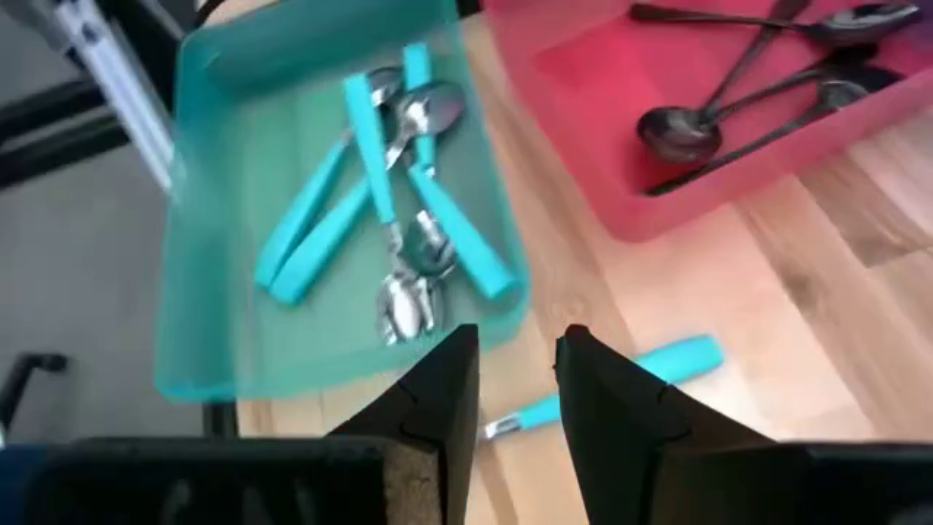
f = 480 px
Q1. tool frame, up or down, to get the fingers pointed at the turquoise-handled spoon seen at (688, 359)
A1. Down.

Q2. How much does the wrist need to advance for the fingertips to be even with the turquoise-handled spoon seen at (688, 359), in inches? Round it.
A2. 4 in.

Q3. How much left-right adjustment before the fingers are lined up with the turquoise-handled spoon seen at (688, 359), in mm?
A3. Right by 101 mm.

